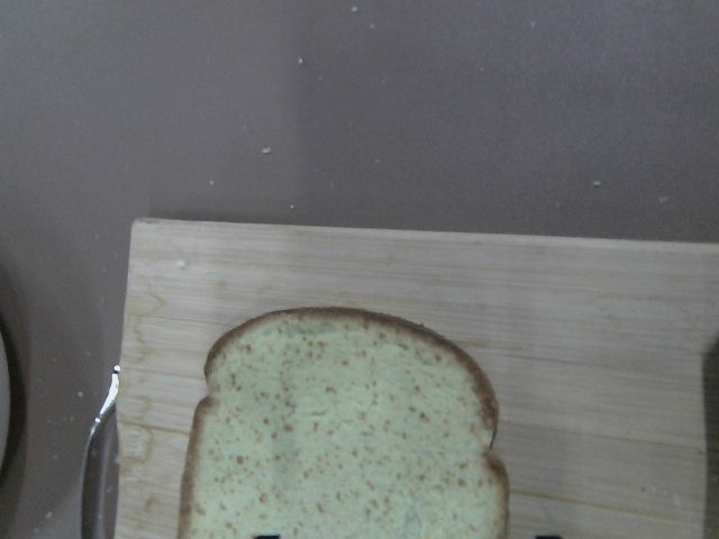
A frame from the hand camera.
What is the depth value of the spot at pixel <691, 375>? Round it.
Approximately 0.16 metres.
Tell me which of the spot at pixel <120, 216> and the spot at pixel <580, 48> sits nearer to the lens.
The spot at pixel <580, 48>.
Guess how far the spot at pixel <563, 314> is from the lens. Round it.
Approximately 0.17 metres.
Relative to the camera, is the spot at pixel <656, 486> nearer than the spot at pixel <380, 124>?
Yes.
